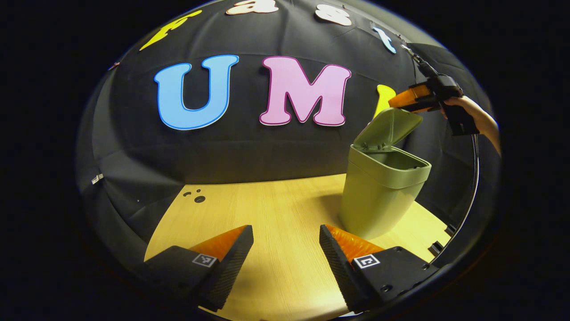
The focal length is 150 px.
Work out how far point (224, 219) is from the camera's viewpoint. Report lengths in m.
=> 0.435
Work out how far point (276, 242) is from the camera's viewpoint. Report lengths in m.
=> 0.360
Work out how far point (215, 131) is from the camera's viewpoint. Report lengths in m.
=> 0.465
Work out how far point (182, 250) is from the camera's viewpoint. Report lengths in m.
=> 0.063
